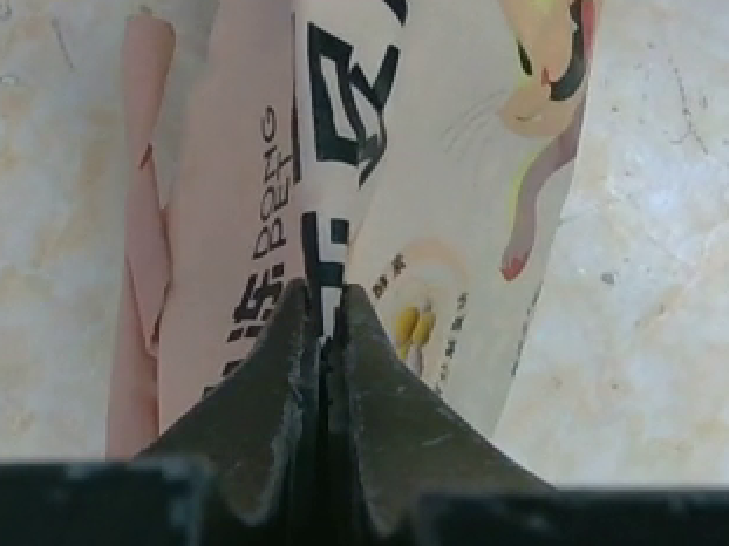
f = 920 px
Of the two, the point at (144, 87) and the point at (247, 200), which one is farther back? point at (144, 87)
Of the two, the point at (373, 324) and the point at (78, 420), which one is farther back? point at (78, 420)
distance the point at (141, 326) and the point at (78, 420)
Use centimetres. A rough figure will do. 4
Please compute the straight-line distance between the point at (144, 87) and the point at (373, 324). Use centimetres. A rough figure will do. 21
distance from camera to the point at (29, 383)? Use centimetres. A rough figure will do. 30
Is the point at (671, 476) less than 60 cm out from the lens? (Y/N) Y
